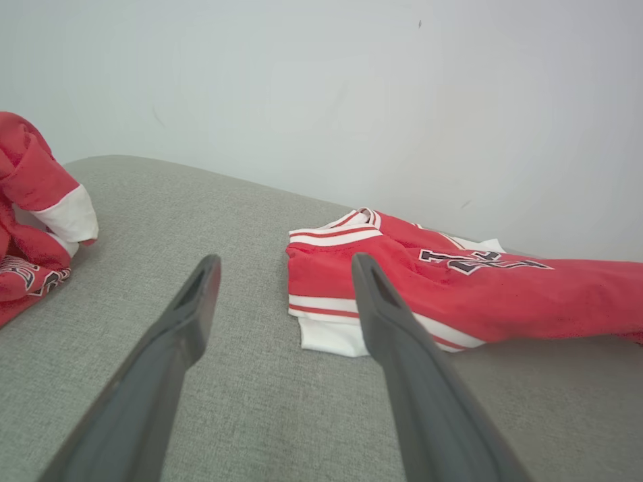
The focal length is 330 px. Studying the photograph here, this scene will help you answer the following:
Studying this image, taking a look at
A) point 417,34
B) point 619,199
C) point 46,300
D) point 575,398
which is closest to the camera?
point 46,300

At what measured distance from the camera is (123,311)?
21.1 centimetres

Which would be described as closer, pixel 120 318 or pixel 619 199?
pixel 120 318

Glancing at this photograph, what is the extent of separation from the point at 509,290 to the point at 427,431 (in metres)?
0.20

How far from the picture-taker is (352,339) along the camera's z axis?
9.18 inches

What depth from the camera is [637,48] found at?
0.50 metres

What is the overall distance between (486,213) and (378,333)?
0.62 m

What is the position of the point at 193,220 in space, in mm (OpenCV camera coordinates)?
(-130, -21, 323)

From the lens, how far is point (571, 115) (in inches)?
21.53

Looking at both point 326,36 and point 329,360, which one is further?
point 326,36

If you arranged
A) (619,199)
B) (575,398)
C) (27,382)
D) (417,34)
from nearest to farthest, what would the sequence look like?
(27,382), (575,398), (417,34), (619,199)

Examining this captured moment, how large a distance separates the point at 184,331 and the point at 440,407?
5.9 centimetres

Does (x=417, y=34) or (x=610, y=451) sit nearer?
(x=610, y=451)

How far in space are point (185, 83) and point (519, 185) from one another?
1.976 feet

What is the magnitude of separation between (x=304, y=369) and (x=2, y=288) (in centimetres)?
18.8

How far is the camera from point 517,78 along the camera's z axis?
20.79 inches

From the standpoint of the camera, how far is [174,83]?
0.55m

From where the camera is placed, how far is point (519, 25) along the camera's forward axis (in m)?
0.50

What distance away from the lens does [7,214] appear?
0.590ft

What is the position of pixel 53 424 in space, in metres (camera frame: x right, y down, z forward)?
(-0.139, 0.096, 0.147)

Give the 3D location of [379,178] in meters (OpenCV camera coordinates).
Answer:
(0.103, -0.111, 0.612)

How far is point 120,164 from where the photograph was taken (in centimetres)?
42.9

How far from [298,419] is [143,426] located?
0.488ft
